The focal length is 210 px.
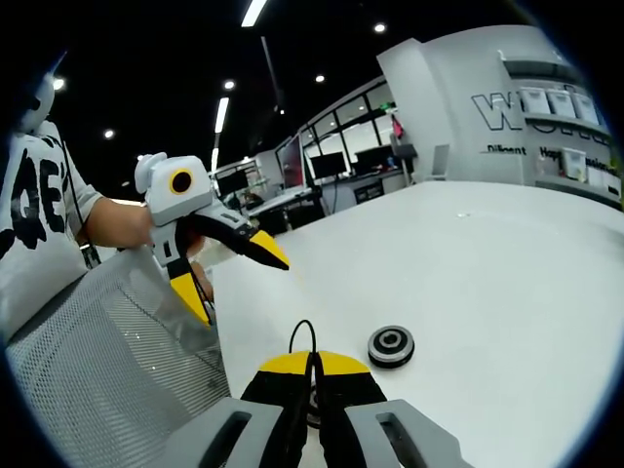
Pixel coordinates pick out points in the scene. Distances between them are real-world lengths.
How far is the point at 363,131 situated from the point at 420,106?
1476 millimetres

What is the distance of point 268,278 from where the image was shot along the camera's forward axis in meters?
0.398

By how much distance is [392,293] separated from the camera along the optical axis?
249 millimetres

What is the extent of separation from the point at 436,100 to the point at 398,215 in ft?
6.251

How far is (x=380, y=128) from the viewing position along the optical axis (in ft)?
8.709

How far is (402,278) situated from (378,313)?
7.8cm

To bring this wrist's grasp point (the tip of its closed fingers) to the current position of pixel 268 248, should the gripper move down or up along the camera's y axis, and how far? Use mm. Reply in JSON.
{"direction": "up", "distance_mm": 63}

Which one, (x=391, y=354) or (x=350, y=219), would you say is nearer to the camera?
(x=391, y=354)

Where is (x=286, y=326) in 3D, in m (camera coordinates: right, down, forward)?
(-0.035, 0.098, 0.249)

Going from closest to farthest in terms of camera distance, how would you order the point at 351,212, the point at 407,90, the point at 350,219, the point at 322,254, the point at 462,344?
the point at 462,344 → the point at 322,254 → the point at 350,219 → the point at 351,212 → the point at 407,90

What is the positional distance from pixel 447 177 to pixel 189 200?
2.126 meters

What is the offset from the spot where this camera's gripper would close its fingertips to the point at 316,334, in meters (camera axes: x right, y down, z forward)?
(-0.001, 0.035, 0.096)

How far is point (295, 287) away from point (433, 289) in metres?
0.212

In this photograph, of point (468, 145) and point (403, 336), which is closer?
point (403, 336)

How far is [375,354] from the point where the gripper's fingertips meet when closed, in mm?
63

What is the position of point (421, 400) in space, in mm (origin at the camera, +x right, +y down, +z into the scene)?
(83, 116, 111)

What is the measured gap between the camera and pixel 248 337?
0.798 ft

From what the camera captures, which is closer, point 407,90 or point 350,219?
point 350,219

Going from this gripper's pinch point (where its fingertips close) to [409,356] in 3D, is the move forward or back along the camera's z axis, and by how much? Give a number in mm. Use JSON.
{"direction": "forward", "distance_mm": 21}

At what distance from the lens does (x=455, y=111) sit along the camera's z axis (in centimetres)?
128.6

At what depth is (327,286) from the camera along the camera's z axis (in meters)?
0.314

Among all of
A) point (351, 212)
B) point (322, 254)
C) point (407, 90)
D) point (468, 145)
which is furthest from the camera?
point (407, 90)

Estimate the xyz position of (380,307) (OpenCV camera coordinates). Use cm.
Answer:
(8.1, 7.0, 23.3)

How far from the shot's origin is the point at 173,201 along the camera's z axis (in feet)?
0.575

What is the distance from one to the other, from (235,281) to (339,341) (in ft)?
0.989

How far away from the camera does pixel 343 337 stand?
20.6 centimetres

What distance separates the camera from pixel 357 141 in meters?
3.129
